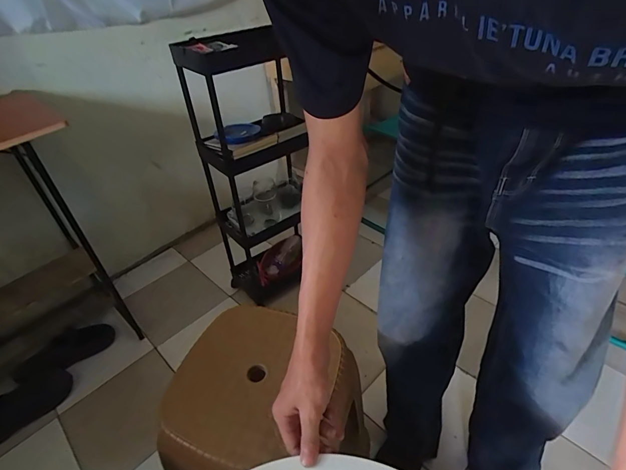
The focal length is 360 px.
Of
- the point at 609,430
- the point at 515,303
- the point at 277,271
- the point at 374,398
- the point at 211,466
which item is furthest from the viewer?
the point at 277,271

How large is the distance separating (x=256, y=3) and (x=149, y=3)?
40.2cm

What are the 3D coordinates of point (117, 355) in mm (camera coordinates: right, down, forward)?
(-603, 372, 1110)

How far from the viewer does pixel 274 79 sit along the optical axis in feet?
5.117

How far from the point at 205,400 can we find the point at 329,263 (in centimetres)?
30.7

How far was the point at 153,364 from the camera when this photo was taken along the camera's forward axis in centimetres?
108.2

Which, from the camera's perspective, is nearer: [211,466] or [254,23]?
[211,466]

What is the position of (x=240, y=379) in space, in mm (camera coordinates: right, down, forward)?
(-118, 234, 582)

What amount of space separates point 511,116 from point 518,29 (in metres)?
0.269

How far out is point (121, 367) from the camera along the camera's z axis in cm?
108.2

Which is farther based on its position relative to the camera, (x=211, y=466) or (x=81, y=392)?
(x=81, y=392)

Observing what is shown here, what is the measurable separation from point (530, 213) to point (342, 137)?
10.66 inches

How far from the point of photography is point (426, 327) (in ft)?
2.100

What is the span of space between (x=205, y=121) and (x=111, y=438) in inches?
33.96

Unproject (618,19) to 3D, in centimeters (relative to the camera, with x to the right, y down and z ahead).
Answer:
(15.4, -10.9, 18.2)

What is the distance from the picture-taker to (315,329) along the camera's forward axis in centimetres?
44.1

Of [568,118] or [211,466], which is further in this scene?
[211,466]

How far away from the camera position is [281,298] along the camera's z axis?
4.133 ft

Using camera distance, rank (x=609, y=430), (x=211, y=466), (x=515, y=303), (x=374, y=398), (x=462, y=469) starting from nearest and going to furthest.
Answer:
(x=211, y=466), (x=515, y=303), (x=609, y=430), (x=462, y=469), (x=374, y=398)

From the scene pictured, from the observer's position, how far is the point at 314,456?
0.430 metres

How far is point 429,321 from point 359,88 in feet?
1.430

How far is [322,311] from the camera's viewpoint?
0.444 m

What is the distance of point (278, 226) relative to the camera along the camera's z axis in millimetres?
1102
